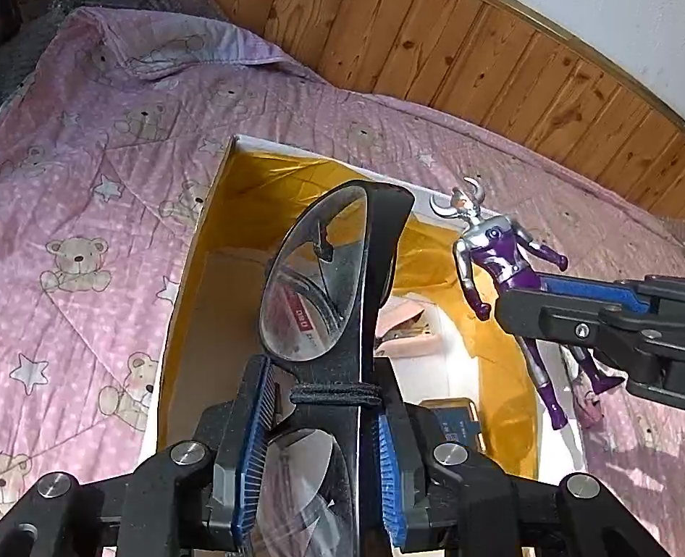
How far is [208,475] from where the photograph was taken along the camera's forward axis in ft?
0.261

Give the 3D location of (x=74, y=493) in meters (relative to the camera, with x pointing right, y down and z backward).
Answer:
(-0.050, 0.042, -0.066)

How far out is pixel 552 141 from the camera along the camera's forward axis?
68.0 centimetres

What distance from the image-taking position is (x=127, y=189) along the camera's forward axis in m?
0.365

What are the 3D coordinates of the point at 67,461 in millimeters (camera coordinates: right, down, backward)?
(-169, 118, -223)

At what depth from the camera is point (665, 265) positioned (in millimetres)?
713

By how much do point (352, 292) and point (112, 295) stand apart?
0.246 meters

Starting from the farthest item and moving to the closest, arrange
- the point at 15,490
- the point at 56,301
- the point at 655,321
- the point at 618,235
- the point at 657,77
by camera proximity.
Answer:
the point at 618,235, the point at 657,77, the point at 56,301, the point at 15,490, the point at 655,321

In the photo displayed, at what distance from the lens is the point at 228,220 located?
33.0 cm

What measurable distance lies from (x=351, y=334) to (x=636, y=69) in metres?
0.744

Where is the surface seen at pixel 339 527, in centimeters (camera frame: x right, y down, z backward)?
(0.0, 6.1, -9.7)

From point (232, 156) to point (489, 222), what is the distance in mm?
172

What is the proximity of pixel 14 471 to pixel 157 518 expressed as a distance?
235 millimetres

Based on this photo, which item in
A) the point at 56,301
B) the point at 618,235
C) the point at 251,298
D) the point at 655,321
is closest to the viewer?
the point at 655,321

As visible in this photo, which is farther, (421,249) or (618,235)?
(618,235)

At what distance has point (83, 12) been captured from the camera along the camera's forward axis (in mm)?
387

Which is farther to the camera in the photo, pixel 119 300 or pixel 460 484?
pixel 119 300

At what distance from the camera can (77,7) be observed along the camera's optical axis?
41.9cm

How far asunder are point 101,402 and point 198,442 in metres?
0.218

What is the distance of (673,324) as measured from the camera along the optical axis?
0.104m

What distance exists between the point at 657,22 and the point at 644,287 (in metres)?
0.636

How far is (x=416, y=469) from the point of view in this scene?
0.260ft

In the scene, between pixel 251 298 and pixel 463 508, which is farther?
pixel 251 298
